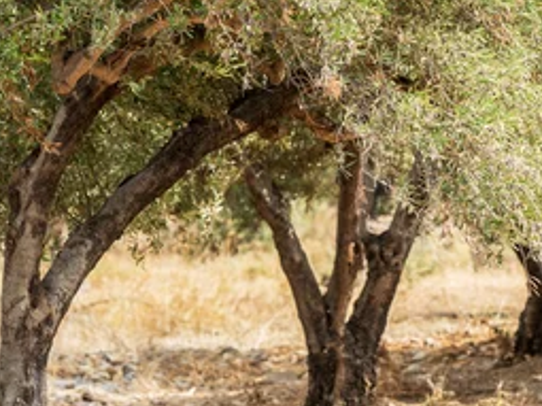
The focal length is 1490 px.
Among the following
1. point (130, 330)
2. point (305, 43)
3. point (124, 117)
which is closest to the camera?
point (305, 43)

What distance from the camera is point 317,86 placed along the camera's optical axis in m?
8.18

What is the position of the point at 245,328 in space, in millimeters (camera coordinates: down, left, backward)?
(2029, 411, -24274)

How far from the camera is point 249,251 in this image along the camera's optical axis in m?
29.8

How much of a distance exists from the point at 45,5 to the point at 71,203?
13.6ft

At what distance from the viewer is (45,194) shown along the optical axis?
10.2 m

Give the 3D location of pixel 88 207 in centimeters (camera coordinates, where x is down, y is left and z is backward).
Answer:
(3, 158, -1296)

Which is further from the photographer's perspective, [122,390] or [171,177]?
[122,390]

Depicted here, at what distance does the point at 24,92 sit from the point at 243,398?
10.1 meters

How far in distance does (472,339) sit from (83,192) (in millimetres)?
10595

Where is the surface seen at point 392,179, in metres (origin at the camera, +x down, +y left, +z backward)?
(-0.15, -0.77, -9.43)

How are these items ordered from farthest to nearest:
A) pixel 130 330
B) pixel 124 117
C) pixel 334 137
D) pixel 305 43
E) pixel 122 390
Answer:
pixel 130 330 > pixel 122 390 > pixel 124 117 > pixel 334 137 > pixel 305 43

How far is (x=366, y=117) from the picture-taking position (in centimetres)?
880

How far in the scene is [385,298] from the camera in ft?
49.3

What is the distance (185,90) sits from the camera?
10.5 metres

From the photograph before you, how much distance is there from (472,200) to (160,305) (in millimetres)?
16496

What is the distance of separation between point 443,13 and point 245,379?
40.3 feet

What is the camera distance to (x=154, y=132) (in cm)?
1282

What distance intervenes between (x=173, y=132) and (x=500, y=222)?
3.80 m

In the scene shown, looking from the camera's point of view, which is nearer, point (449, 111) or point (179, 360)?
point (449, 111)

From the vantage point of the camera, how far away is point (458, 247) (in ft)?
103

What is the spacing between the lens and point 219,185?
15.0 m

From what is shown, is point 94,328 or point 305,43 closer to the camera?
point 305,43
